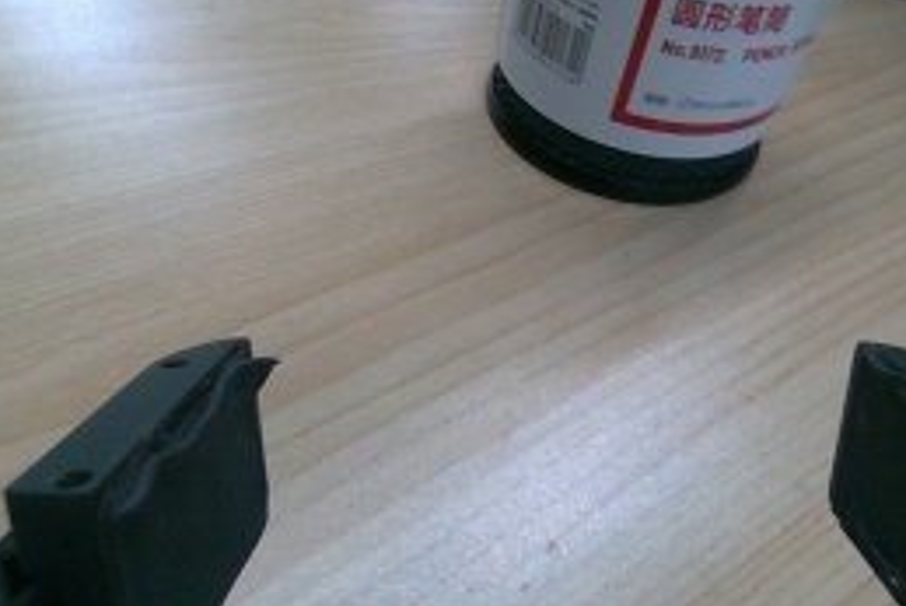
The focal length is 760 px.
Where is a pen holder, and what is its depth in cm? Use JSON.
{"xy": [645, 71], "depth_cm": 18.0}
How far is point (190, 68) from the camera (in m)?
0.213
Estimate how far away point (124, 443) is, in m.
0.074
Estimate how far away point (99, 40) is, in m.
0.215
